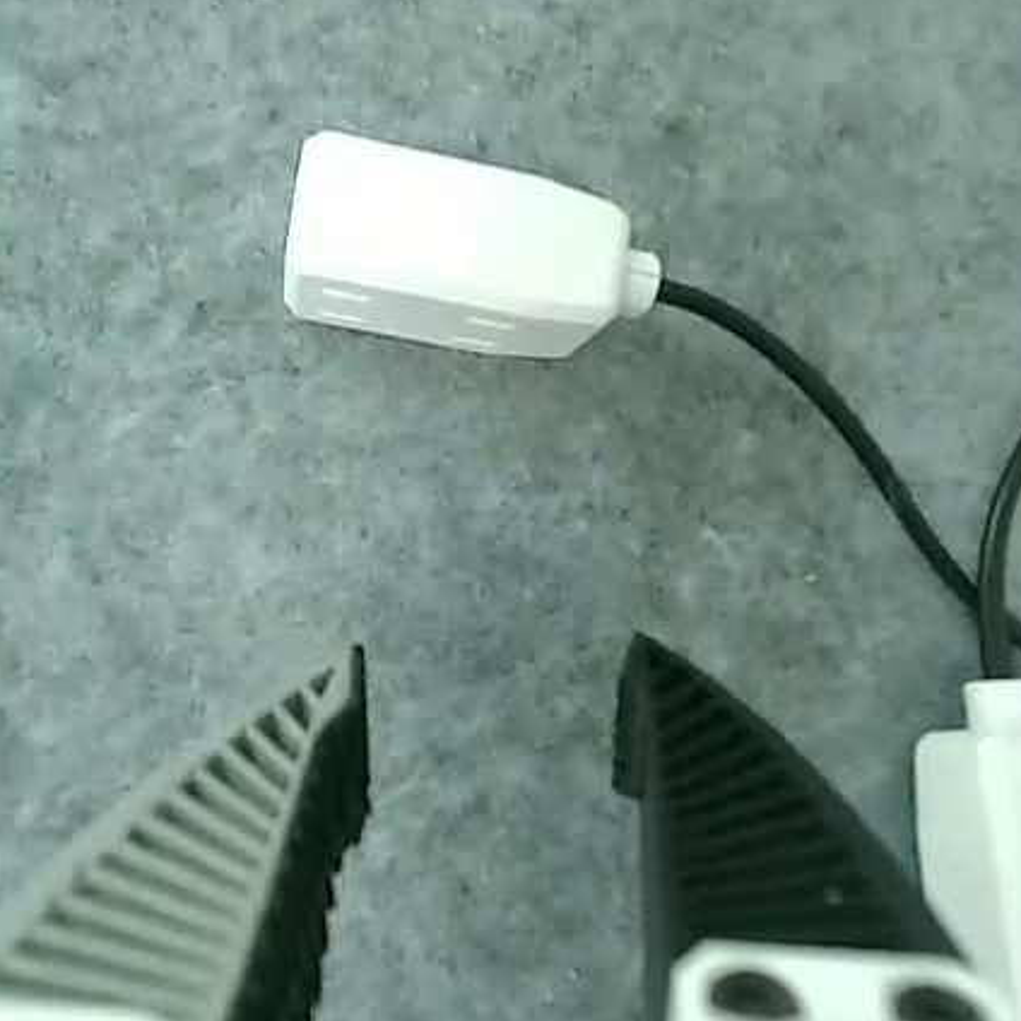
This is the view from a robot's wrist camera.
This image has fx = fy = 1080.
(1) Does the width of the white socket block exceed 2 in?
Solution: No.
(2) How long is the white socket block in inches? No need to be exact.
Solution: 2
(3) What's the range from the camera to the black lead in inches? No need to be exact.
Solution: 7
